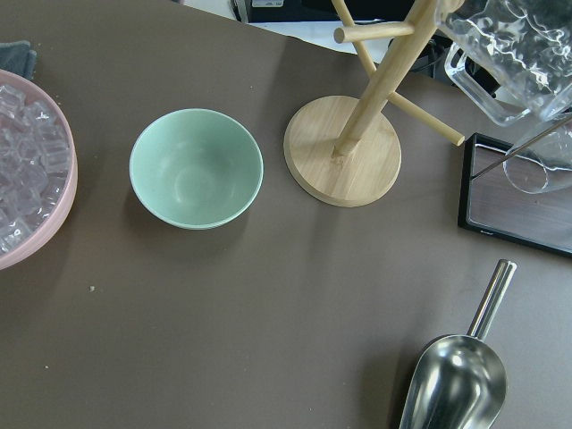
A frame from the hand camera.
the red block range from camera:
Not found
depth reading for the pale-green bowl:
47.2 centimetres
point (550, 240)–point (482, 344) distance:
19.5 centimetres
